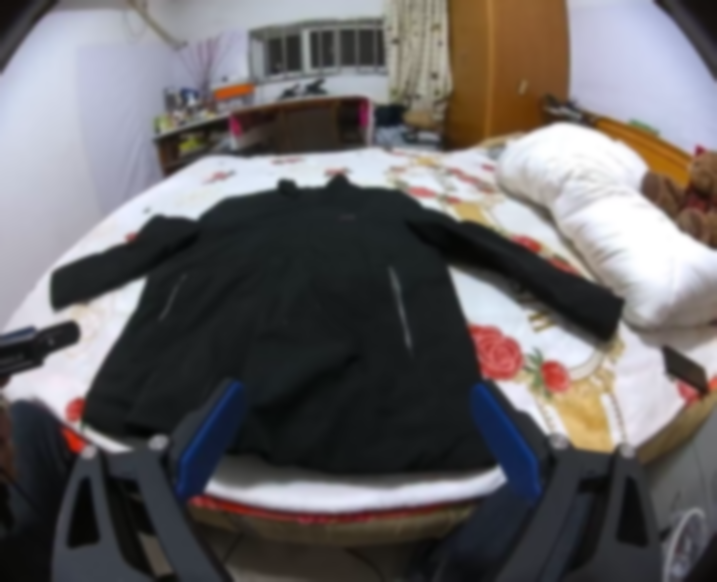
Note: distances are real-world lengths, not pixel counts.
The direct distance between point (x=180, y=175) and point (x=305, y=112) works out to 105 cm.
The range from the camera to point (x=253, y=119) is 150 cm.
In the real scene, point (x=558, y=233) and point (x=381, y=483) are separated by 80 cm, point to point.
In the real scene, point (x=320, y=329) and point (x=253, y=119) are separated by 178 cm, point to point.
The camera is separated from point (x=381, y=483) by 22 cm.
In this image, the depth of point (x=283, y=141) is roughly 179 cm.
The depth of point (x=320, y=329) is 31 cm.
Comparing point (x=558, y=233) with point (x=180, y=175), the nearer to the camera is point (x=558, y=233).
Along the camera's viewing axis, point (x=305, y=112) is 166 cm out.
